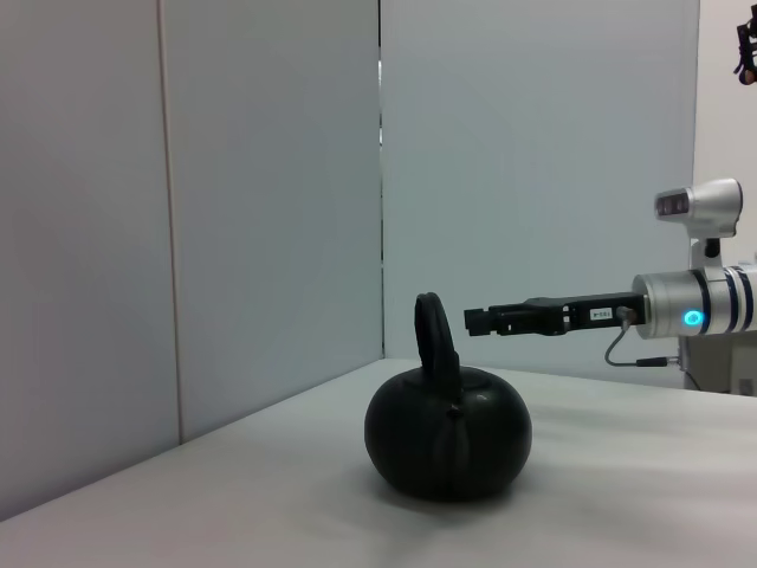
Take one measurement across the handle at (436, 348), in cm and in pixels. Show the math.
Real size ≈ 8.1 cm
Endpoints: (423, 295), (449, 397)
Apparent size = sqrt((449 - 423)^2 + (397 - 295)^2) = 105 px
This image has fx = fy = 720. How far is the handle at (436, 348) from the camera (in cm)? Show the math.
Depth = focal length * real size / apparent size = 720 * 8.1 / 105 = 55.5 cm
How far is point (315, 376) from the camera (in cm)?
88.1
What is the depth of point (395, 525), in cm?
51.2
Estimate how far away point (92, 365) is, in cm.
59.5
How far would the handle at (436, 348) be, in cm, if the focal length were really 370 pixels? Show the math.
Depth = focal length * real size / apparent size = 370 * 8.1 / 105 = 28.5 cm
